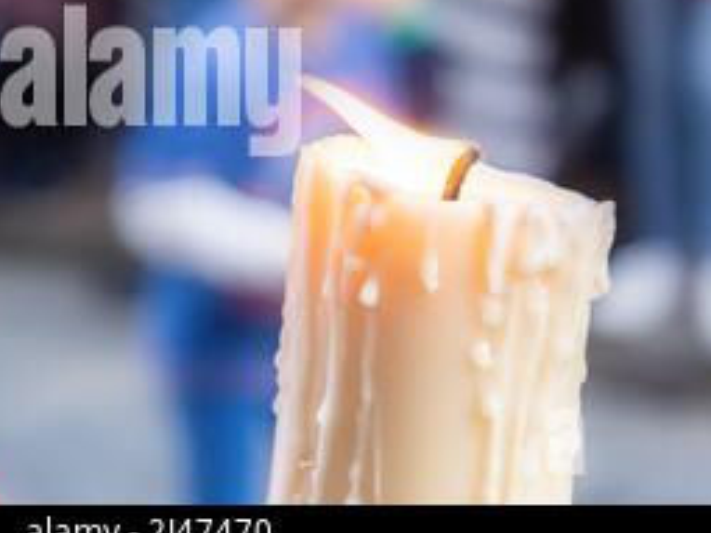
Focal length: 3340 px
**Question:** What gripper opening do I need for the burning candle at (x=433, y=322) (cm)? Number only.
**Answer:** 6.8

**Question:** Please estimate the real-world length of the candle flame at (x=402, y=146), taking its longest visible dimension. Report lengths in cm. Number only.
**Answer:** 4.4

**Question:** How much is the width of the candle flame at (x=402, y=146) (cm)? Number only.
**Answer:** 1.2

